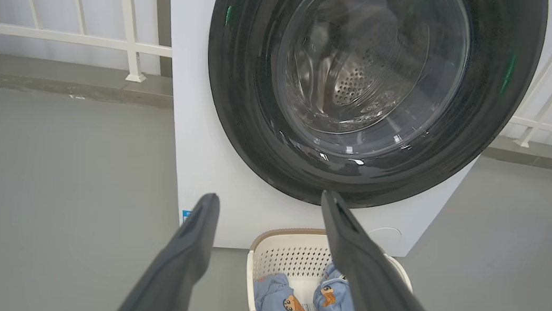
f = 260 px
closer: the spot at pixel [472, 222] or the spot at pixel [290, 148]:
the spot at pixel [290, 148]
depth of the spot at pixel [248, 106]:
38.7 centimetres
how much farther the spot at pixel [260, 216] is than the spot at pixel [393, 161]:
7.8 centimetres
the spot at pixel [196, 54] z distance from camera:
35.5 centimetres
